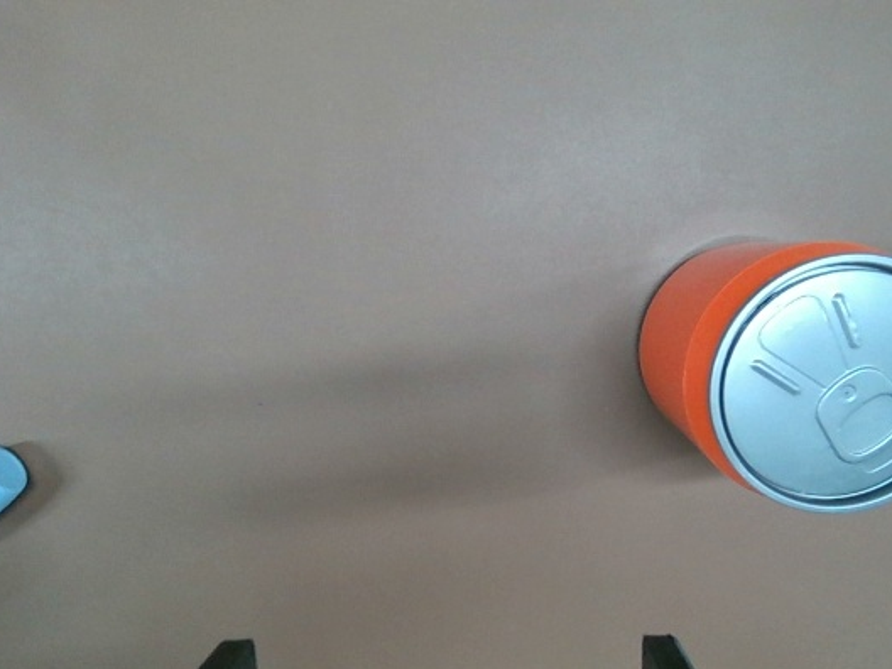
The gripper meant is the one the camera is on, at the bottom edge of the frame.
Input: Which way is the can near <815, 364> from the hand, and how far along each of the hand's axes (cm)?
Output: Right by 21.1 centimeters, up by 5.9 centimeters, forward by 24.4 centimeters
